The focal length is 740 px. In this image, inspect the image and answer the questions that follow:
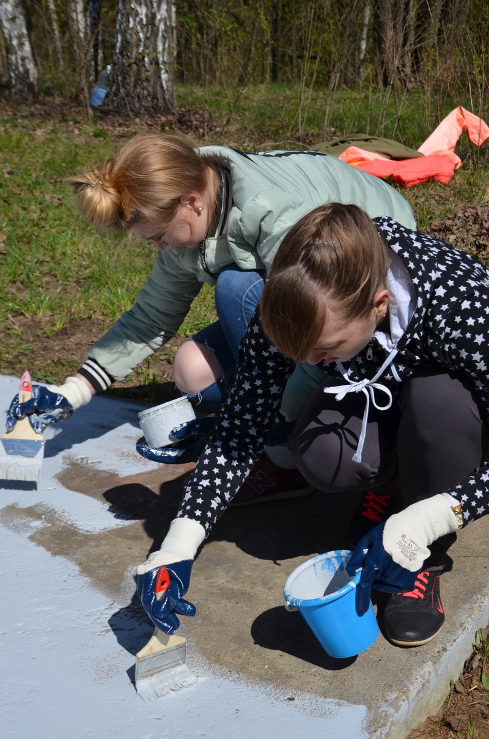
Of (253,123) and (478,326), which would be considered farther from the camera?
(253,123)

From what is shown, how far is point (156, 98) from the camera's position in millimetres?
7375

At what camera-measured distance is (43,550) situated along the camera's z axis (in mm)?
2020

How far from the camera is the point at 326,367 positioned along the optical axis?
1.86m

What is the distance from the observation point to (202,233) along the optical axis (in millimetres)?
2211

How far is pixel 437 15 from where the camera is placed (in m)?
4.91

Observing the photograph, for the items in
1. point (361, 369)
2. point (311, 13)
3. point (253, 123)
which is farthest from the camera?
point (253, 123)

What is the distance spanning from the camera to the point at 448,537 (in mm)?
1719

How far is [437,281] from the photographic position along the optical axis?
1.63 meters

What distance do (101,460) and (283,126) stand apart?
4246mm

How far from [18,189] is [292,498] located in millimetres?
3896

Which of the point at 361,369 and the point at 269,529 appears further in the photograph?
the point at 269,529

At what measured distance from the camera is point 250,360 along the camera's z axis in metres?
1.81

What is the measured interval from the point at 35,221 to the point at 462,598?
3.88 m

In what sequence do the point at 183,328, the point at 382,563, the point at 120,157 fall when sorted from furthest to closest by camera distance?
the point at 183,328, the point at 120,157, the point at 382,563

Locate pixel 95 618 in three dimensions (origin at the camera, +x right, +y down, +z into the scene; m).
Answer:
(-0.36, 0.59, 1.75)

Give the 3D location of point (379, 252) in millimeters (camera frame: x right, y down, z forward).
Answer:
(280, -243, 1527)

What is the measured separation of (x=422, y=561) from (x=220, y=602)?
1.78 ft

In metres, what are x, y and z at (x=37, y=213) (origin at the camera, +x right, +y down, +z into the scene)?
(-1.38, -1.04, 4.91)

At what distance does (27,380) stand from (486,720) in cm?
156

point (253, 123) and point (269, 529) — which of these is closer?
point (269, 529)

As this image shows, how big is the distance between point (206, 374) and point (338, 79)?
356 cm

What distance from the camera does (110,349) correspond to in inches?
98.0
